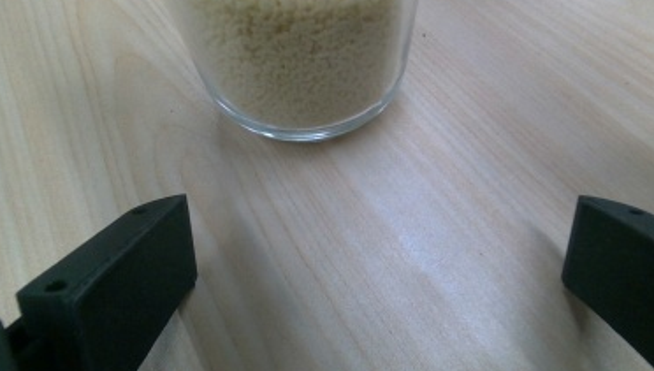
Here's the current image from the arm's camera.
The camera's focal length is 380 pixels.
**Question:** How far back from the lens is the point at (x=566, y=104)?
1) 114 millimetres
2) 722 millimetres
3) 211 millimetres
4) 390 millimetres
**Answer:** 1

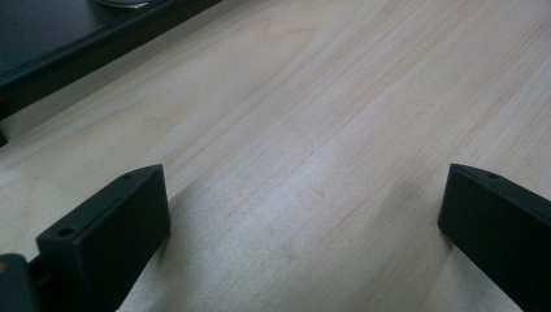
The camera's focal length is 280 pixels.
**Question:** How far back from the lens is the point at (x=471, y=293)?
1) 69 millimetres
2) 46 millimetres
**Answer:** 1

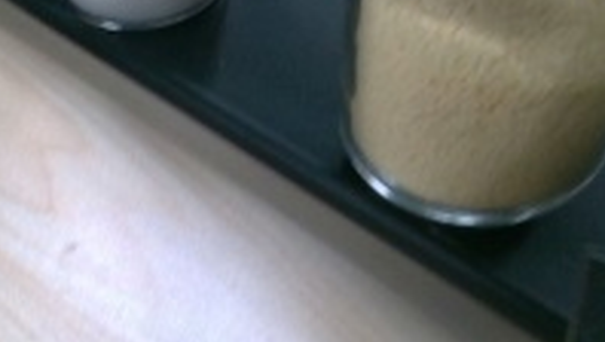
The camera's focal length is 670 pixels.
**Question:** How far back from the lens is the point at (x=178, y=322)?
1) 100 millimetres
2) 144 millimetres
**Answer:** 2

